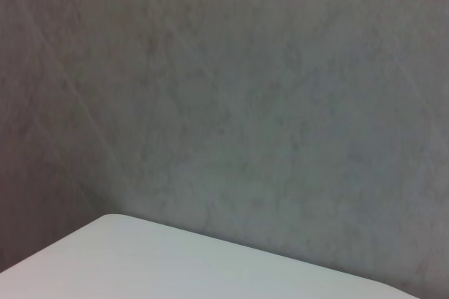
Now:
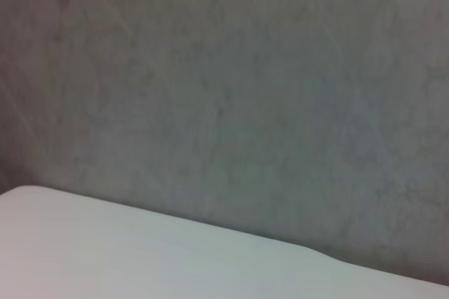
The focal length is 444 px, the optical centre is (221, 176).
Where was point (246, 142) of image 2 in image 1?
[320, 176]
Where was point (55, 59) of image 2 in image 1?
[142, 99]
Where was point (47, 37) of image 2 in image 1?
[135, 80]
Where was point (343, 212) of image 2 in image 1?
[420, 247]
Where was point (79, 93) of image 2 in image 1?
[162, 129]
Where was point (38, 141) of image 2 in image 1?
[123, 173]
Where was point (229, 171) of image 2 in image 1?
[302, 204]
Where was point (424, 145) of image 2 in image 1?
out of view
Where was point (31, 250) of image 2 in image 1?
[123, 276]
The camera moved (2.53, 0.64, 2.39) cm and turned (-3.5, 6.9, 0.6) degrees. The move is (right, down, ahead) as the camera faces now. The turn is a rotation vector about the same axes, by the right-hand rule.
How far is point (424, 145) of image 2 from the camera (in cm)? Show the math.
In image 1: out of view, so can't triangulate
Depth ≈ 54.5 cm
